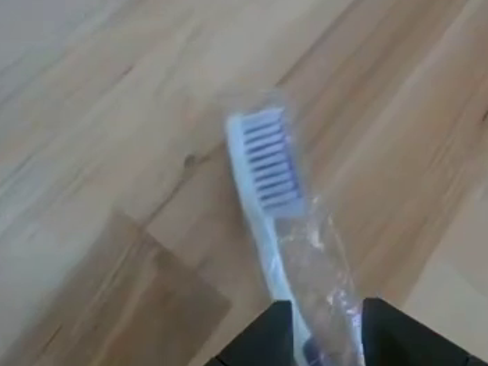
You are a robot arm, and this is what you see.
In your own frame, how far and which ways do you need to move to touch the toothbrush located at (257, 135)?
left 2.0 cm / up 3.6 cm / forward 3.9 cm
